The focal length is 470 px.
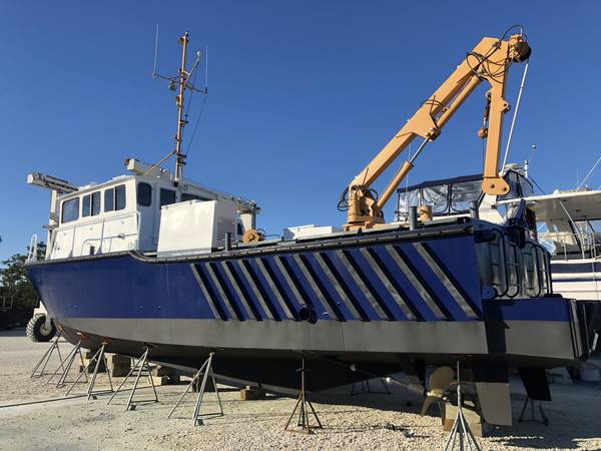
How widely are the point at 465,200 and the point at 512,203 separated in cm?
209

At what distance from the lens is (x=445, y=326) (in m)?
4.40

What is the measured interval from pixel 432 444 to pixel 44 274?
7.33 m

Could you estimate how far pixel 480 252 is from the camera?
4.41m

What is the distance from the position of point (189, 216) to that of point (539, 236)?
10.1 meters

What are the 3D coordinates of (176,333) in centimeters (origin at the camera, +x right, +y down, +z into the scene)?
(-167, 145, 628)

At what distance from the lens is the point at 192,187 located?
9.05 metres

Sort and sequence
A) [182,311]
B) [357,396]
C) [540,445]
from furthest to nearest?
[357,396]
[182,311]
[540,445]

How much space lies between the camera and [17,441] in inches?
191

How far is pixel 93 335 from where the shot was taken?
7.68m

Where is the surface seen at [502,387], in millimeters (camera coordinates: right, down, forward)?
(1953, 1566, 4516)

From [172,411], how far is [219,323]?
142cm

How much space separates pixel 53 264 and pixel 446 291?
276 inches

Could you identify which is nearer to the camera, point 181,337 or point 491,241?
point 491,241

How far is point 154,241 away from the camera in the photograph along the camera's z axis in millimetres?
7992

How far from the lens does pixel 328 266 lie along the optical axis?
502 centimetres

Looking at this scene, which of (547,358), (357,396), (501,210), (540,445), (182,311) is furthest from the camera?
(501,210)

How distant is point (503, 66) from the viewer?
6.21 metres

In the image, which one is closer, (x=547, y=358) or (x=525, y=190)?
(x=547, y=358)

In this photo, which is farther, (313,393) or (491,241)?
(313,393)

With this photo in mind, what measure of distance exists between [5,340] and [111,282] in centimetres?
1482

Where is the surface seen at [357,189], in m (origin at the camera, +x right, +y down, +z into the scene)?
(0.84, -0.53, 6.91)

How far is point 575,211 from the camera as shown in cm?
1198
